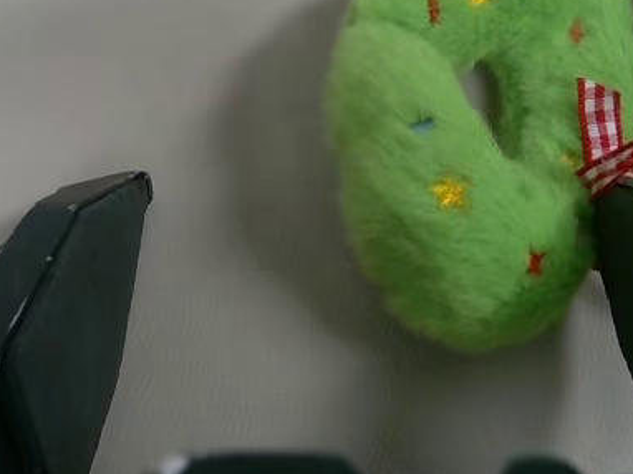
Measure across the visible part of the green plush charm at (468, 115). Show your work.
Real size ≈ 4.2 cm
Endpoints: (333, 64), (582, 159)
Apparent size = √((582 − 333)² + (159 − 64)²) = 267 px
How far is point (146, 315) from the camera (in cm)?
10.1
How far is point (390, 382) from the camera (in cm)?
10.0
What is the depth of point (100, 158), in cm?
11.3
